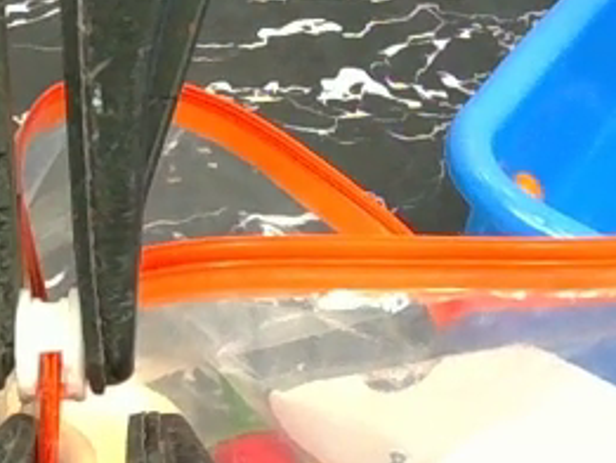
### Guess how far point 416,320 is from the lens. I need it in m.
approx. 0.171 metres

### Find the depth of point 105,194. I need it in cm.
approx. 12.4 centimetres

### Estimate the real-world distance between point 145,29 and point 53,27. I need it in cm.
approx. 47.4 centimetres

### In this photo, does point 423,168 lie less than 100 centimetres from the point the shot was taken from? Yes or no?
yes

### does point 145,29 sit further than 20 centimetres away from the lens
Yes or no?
no

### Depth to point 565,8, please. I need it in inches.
approx. 18.1 inches

